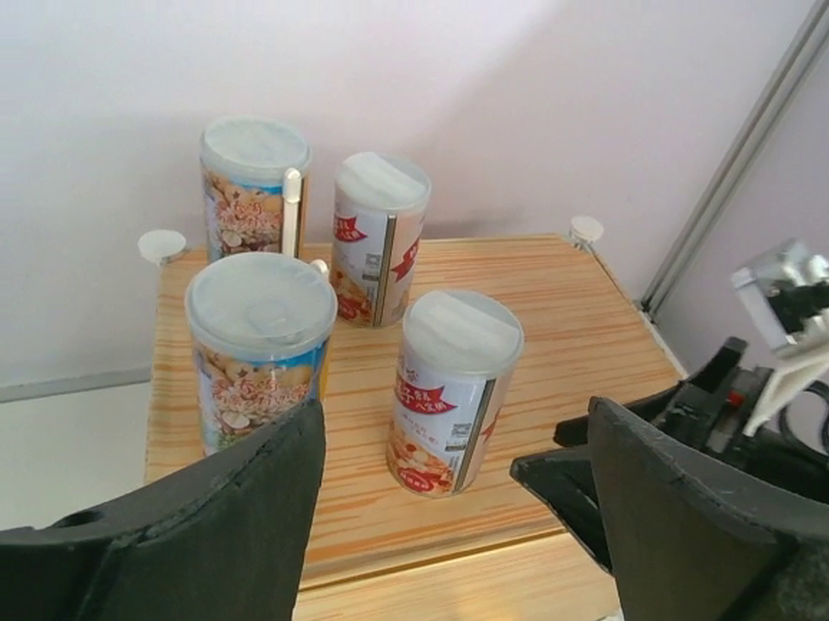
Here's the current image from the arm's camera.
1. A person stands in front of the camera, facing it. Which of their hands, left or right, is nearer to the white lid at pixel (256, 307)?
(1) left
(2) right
2
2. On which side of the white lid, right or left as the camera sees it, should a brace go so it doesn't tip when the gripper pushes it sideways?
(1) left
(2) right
1
